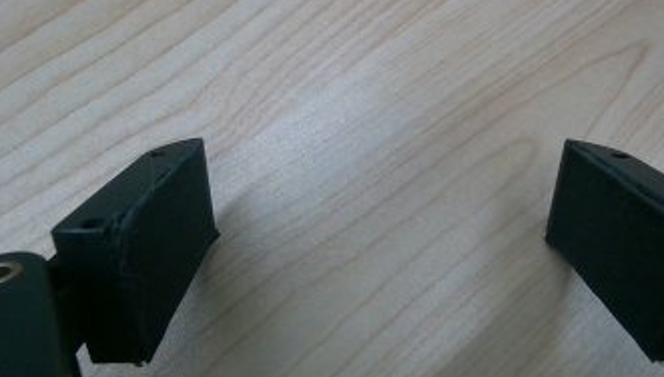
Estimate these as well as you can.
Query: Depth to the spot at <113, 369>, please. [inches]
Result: roughly 3.6 inches
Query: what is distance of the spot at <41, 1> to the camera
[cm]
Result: roughly 13.2 centimeters
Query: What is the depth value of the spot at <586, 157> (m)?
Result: roughly 0.076 meters
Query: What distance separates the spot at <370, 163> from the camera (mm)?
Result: roughly 107 millimeters
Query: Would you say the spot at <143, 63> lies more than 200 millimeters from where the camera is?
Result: no
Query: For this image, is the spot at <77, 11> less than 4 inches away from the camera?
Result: no
